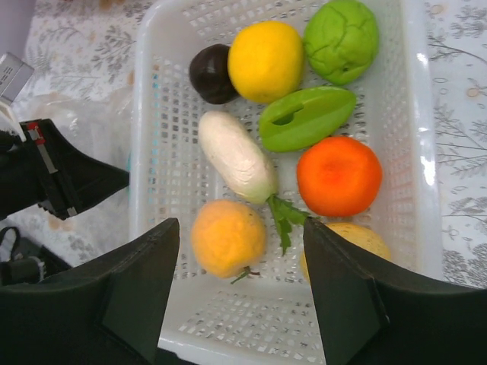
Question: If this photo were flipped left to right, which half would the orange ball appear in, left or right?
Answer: Left

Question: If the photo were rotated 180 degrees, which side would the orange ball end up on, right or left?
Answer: Left

